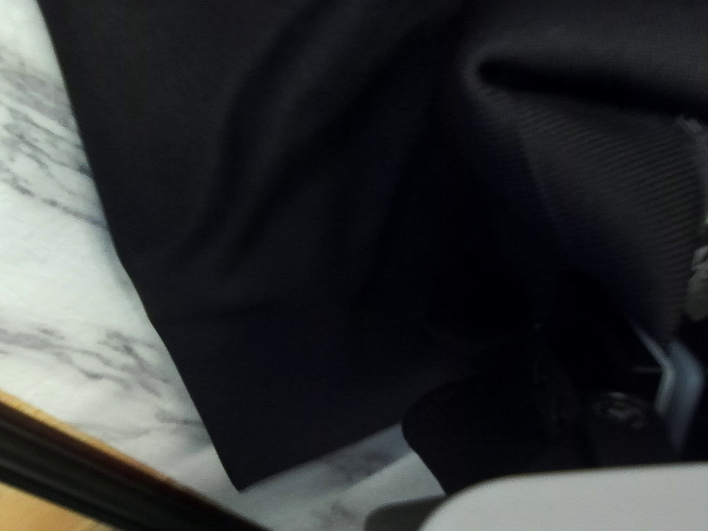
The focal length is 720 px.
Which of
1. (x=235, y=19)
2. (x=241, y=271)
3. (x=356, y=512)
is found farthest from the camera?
(x=356, y=512)

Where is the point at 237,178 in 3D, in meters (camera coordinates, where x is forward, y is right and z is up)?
(0.218, -0.035, 0.026)

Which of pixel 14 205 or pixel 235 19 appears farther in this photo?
pixel 14 205

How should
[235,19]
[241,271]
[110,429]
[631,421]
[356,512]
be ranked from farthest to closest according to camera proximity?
[356,512] > [110,429] > [241,271] > [235,19] > [631,421]

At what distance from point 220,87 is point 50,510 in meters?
0.228

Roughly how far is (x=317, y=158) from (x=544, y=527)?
0.532 ft

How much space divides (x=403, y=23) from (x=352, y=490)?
0.243 metres

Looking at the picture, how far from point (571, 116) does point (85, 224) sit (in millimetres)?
152

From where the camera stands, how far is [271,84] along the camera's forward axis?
7.96 inches

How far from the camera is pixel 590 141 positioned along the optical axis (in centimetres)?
13.3

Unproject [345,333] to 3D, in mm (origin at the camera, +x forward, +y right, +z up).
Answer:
(269, -3, -26)

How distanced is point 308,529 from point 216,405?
0.440 feet

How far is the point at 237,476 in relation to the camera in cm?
31.5

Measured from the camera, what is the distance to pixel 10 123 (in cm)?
19.5

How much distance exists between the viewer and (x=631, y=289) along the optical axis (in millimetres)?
135

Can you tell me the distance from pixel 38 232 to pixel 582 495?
19.0 centimetres

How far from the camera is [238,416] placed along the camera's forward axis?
287 mm

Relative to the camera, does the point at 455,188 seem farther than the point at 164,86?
Yes

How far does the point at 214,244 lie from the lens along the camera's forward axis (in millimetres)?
229

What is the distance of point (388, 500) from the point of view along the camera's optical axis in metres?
0.378

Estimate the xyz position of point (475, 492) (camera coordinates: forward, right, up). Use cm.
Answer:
(7.7, 1.3, -2.5)

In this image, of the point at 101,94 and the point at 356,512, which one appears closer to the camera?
the point at 101,94

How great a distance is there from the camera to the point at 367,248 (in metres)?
0.246
